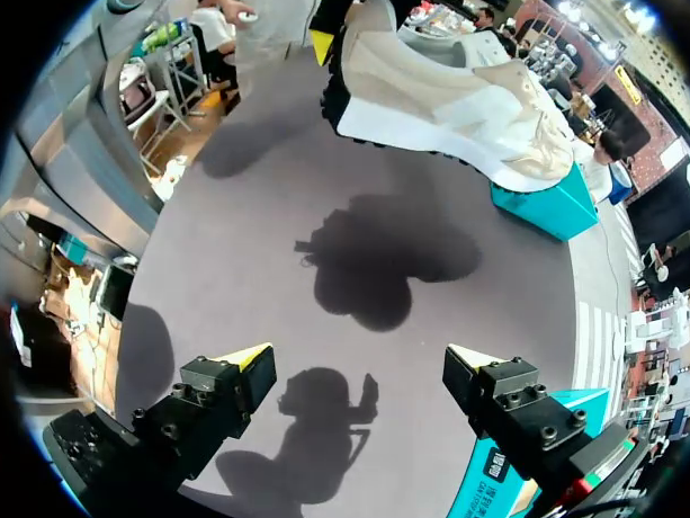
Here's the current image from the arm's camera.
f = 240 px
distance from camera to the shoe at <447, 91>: 12.1 cm.
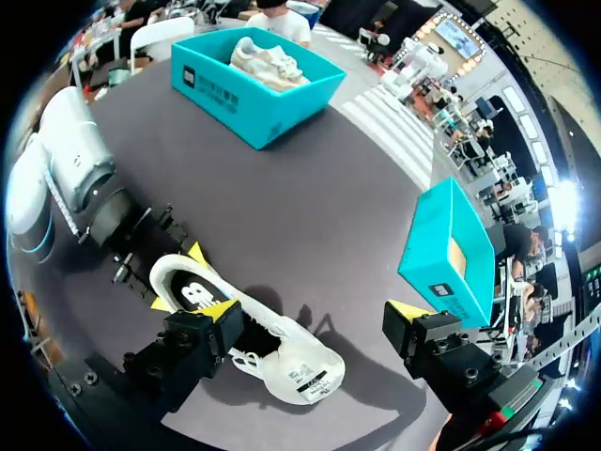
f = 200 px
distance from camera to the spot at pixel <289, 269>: 33.0 cm.
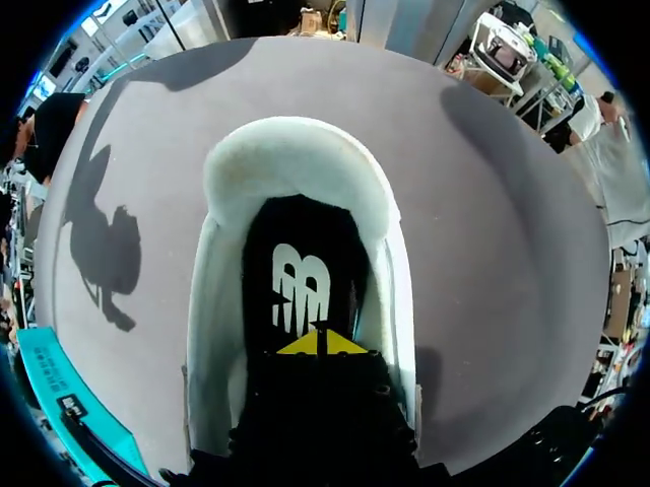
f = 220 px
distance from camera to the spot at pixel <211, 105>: 17.6 cm.
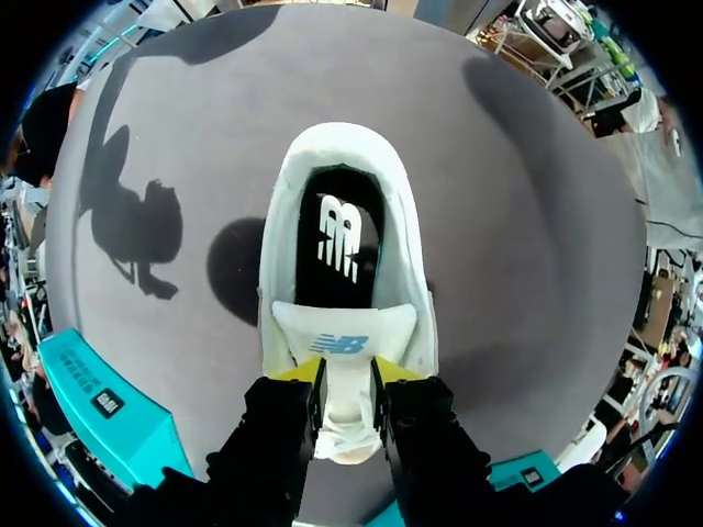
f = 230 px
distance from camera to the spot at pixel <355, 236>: 15.3 cm.
